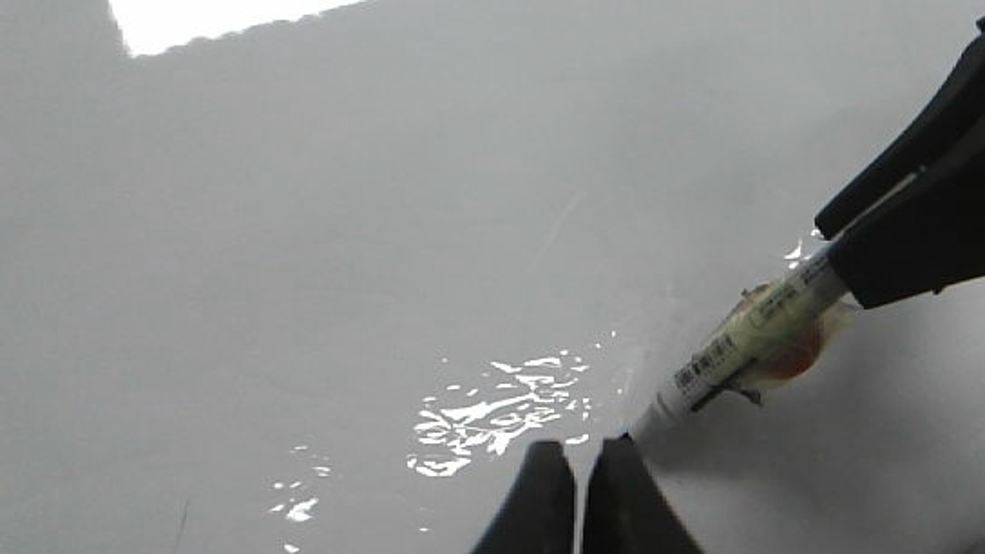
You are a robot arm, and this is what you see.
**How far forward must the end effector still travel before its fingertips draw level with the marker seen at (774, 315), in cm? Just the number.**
14.1

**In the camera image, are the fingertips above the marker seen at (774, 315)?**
no

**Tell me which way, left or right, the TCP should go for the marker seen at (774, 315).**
right

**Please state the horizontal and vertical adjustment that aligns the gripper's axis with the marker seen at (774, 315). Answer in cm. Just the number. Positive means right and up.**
(5.9, -3.8)

